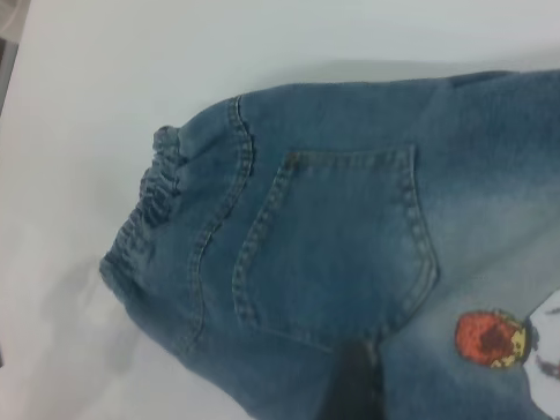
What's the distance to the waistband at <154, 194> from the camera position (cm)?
Estimated at 46 cm.
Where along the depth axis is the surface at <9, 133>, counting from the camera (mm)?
The camera is 770 mm from the surface at <9, 133>.
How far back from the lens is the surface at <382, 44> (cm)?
41 cm from the camera.
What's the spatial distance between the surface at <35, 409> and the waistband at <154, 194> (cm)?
Roughly 29 cm in a straight line.
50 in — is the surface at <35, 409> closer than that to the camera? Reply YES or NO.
YES
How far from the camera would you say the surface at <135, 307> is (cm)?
The depth is 45 cm.
